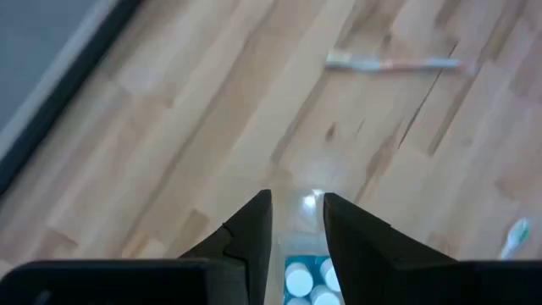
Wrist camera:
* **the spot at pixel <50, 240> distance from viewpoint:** 0.307 m.
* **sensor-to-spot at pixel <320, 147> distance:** 0.335 m.
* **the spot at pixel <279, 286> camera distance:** 0.321 m.
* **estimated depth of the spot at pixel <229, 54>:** 0.335 m.
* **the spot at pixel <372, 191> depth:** 0.336 m.
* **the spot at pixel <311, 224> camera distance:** 0.327 m.
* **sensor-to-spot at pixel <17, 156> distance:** 0.297 m.
